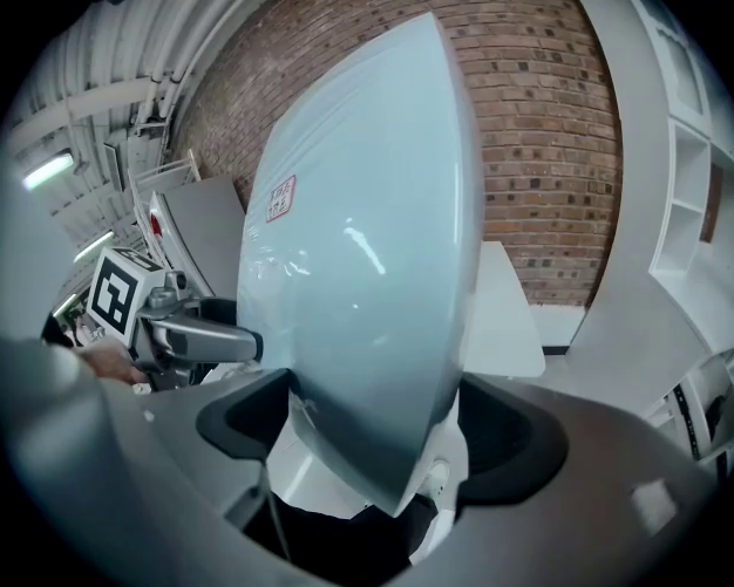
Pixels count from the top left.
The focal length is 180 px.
What distance separates the spot at <323, 275> from the camera? Answer: Estimated at 0.073 meters.
Is the spot at <298, 334> nearer the camera than the spot at <413, 340> is? (Y/N) Answer: N.
How far would I have to move to get from the spot at <318, 169> to the spot at <298, 334> in a straight line? Answer: roughly 0.086 meters
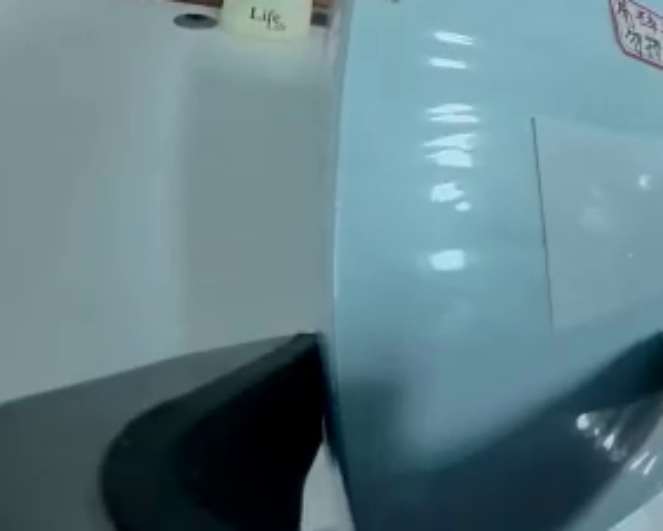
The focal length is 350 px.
What distance separates the spot at <556, 393> from the camera? Answer: Estimated at 0.073 meters.
Is the spot at <316, 19> nearer the camera than the spot at <311, 353> is? (Y/N) Answer: N.
How far would I have to move to get from the spot at <556, 393> to the spot at <201, 102> in a straight line? Answer: roughly 0.371 meters
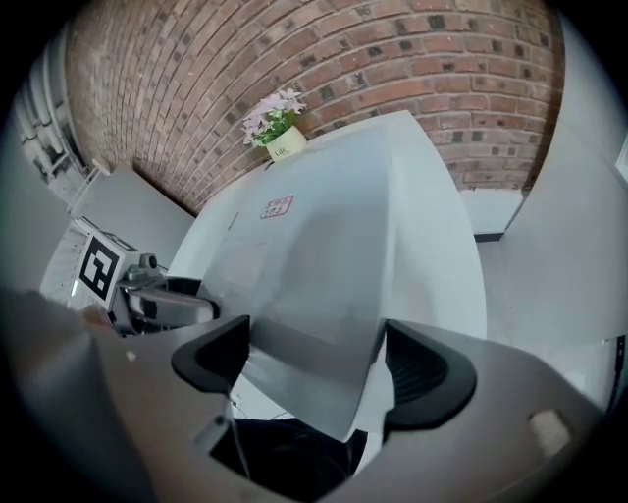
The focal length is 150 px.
What distance separates the spot at <268, 123> from the camera? Answer: Estimated at 0.308 meters.
Is the spot at <429, 180> nearer the camera than the spot at <315, 242> is? (Y/N) Answer: N.
How far would I have to move to get from the spot at <367, 310> to the spot at <353, 270> in a straight line? Answer: roughly 0.023 meters
